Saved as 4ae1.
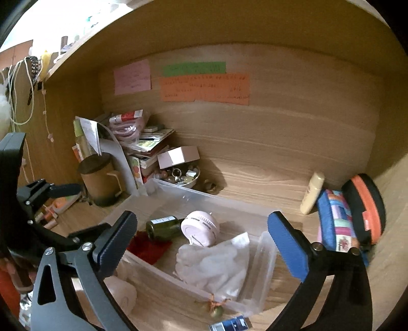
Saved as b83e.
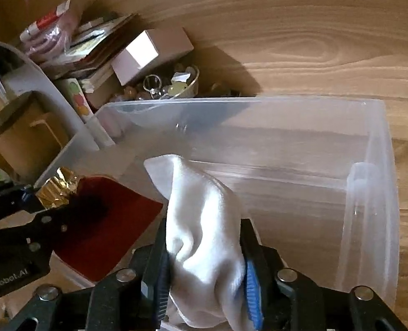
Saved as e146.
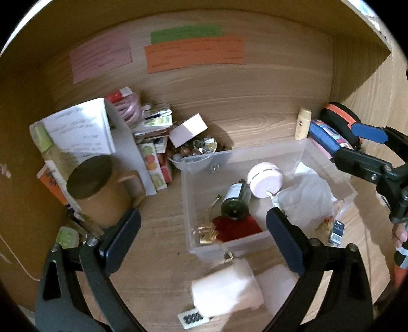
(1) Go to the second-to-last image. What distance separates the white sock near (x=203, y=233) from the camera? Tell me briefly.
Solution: Approximately 0.094 m.
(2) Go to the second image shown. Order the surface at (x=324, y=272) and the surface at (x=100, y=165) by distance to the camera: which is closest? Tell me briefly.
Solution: It looks like the surface at (x=324, y=272) is nearer.
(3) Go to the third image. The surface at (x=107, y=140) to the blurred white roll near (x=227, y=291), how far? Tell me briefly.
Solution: It comes to 0.207 m.
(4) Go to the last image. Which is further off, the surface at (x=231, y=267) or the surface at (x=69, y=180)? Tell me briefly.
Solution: It's the surface at (x=69, y=180).
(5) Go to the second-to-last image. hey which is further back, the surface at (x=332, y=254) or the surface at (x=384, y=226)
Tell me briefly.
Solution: That's the surface at (x=332, y=254).
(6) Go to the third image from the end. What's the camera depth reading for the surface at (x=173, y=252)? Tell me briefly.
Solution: Close to 0.244 m.
